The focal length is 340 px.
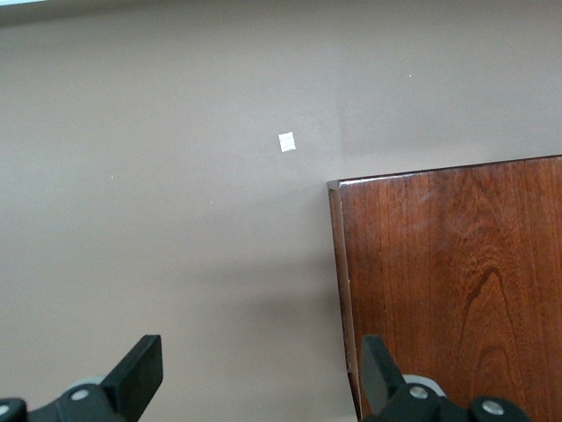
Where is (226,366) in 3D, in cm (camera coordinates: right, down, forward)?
(-10.2, 27.2, 61.0)

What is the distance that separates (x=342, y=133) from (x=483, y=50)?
259 mm

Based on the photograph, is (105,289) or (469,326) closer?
(469,326)

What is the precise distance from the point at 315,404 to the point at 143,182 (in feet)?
1.640

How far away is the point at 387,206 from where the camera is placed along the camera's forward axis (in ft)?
1.208

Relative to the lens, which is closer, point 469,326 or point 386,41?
point 469,326

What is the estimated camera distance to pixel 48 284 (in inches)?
24.25

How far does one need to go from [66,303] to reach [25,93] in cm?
37.8

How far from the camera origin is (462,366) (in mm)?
380

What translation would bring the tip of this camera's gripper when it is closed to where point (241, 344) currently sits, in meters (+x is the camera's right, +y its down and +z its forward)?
(-0.064, 0.168, 0.441)

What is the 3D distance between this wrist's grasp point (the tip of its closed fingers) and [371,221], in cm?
23.8

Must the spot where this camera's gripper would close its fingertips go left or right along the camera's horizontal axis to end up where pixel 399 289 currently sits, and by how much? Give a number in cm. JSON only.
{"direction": "right", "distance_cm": 13.9}

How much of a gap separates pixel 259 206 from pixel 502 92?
439mm

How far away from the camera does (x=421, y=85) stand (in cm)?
55.3

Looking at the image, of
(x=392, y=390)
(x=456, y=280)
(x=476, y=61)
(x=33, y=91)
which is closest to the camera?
(x=392, y=390)

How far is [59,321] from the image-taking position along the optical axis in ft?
2.036

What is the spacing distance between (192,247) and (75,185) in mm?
236

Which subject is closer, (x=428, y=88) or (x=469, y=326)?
(x=469, y=326)

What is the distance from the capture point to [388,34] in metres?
0.549

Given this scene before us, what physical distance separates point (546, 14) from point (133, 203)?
740 millimetres

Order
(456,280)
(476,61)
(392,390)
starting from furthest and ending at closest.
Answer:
(476,61) > (456,280) > (392,390)

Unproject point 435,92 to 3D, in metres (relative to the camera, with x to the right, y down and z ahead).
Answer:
(0.248, -0.200, 0.553)

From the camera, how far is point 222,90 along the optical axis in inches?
22.43

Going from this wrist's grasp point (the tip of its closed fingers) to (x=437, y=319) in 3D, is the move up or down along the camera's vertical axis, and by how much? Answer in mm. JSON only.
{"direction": "down", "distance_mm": 54}

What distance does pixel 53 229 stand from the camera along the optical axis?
23.89 inches

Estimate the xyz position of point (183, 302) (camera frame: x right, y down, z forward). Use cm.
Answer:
(-17.9, 15.7, 60.5)

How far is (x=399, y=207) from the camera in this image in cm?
36.8
